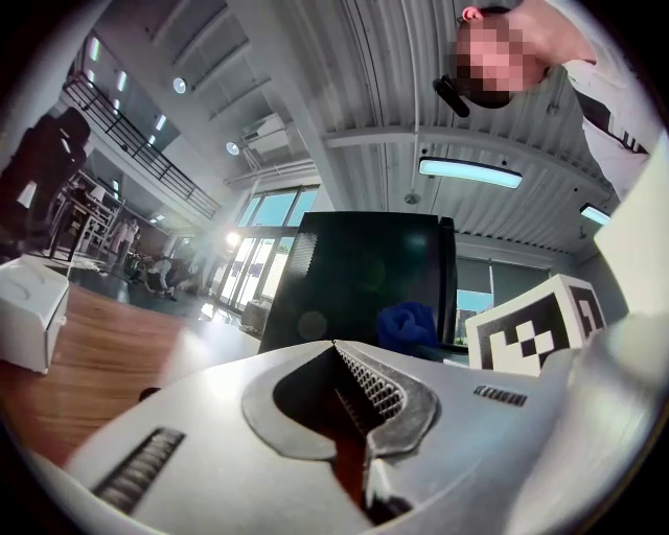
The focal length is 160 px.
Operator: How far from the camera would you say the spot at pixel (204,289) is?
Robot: The spot at pixel (204,289) sits about 452 centimetres away.
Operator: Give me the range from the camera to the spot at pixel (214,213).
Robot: Roughly 558 centimetres.
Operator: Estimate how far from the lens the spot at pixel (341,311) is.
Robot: About 30 centimetres from the camera.
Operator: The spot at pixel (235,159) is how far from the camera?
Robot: It's about 524 centimetres away.
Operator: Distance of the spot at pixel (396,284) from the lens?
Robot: Maybe 29 centimetres.
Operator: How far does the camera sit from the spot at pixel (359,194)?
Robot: It's roughly 249 centimetres from the lens.
